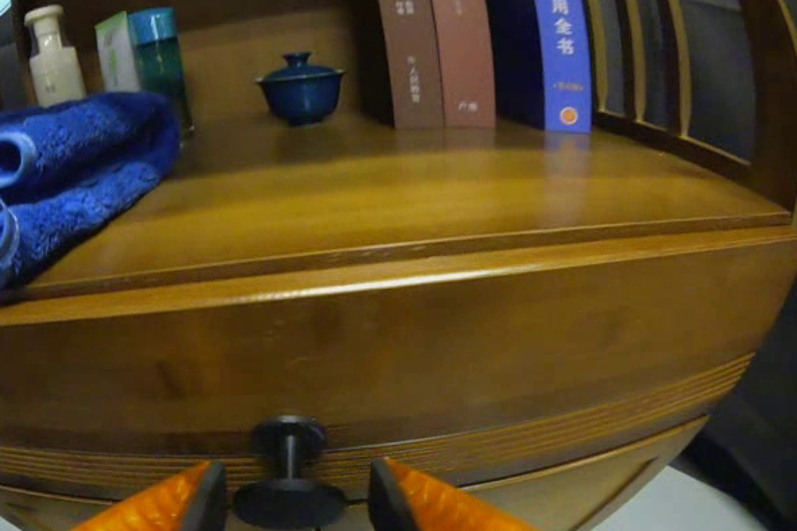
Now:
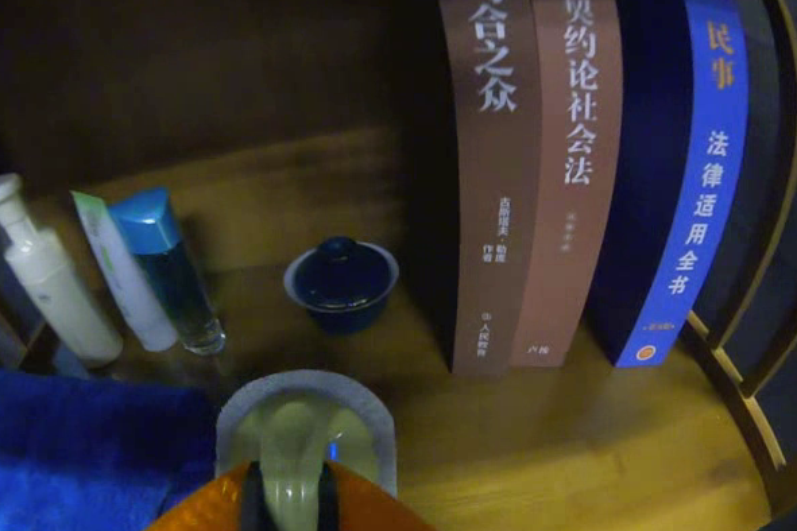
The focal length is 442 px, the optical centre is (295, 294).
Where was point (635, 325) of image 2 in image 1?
[545, 86]
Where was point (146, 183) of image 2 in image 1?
hidden
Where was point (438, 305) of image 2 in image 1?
[382, 117]
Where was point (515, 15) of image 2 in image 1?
out of view
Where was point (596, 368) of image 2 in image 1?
[529, 133]
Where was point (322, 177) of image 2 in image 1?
[288, 45]
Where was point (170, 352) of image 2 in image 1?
hidden
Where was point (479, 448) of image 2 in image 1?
[425, 147]
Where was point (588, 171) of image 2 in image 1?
out of view
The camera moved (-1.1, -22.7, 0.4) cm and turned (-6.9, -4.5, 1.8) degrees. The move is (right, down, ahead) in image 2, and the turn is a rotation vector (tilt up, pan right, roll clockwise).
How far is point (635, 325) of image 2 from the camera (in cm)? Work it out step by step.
Match in image 1: (545, 86)
Lens distortion: too large to triangulate
Depth by eye ≈ 20.1 cm
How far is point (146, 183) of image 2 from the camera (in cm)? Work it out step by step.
Match in image 1: hidden, so can't triangulate
Depth by eye ≈ 35.1 cm
